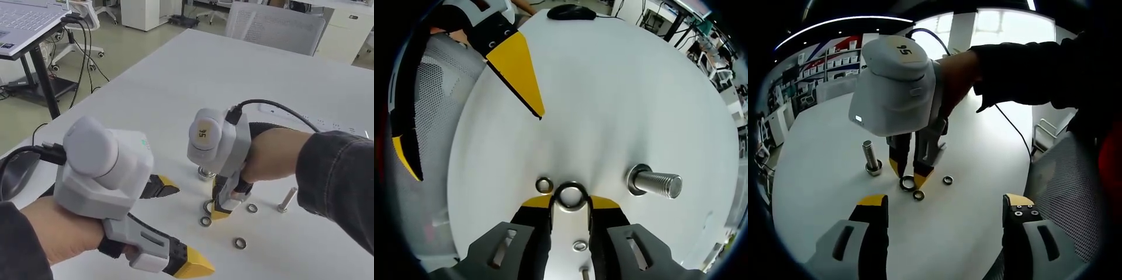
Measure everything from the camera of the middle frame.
Query: depth from camera for the big washer @ column 570, row 185
Measure in centimeters.
Result: 12.1
Query: I want to know how far the table @ column 608, row 87 is from the big washer @ column 570, row 185. Measure in centimeters.
Result: 12.3
Query: What distance separates the table @ column 608, row 87 from the camera, in centimeters?
Result: 13.8
Query: What depth does the camera see the spot at column 602, row 50 at, in centimeters?
Result: 14.9
Query: What depth does the camera see the spot at column 482, row 153 at, in centimeters?
Result: 13.0
Query: Report the depth value at the spot at column 626, row 101. Measure in centimeters.
Result: 13.4
Query: The spot at column 581, row 243 or the spot at column 474, row 143: which one is nearer the camera?
Result: spot at column 581, row 243
Query: What is the direct line distance between the spot at column 541, row 74 and the spot at column 626, row 101, in centimeters?
Result: 11.4
